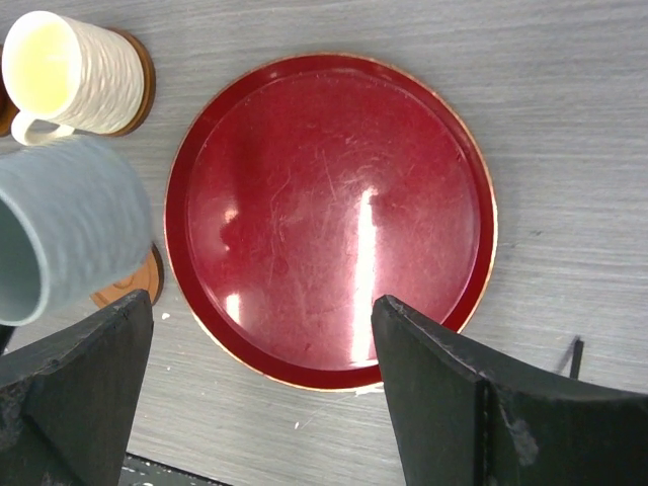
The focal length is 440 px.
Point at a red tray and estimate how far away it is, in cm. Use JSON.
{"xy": [330, 205], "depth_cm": 40.4}
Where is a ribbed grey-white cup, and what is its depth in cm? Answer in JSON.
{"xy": [37, 228], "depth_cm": 22.1}
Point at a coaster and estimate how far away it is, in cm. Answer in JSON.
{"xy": [148, 278], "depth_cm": 48.3}
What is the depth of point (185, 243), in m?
0.461
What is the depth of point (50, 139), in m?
0.451
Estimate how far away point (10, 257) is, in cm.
27.3
